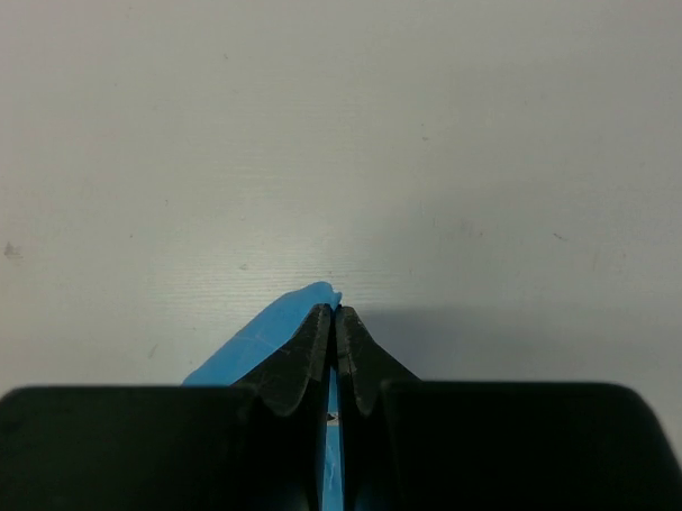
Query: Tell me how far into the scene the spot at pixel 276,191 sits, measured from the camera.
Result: 34.5 cm
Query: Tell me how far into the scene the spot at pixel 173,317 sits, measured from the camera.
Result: 34.0 cm
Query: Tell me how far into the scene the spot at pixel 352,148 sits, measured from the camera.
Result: 34.3 cm
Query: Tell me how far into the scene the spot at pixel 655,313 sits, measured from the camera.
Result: 31.0 cm
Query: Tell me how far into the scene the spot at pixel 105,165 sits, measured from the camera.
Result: 36.1 cm
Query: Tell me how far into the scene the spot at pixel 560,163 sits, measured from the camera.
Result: 32.8 cm
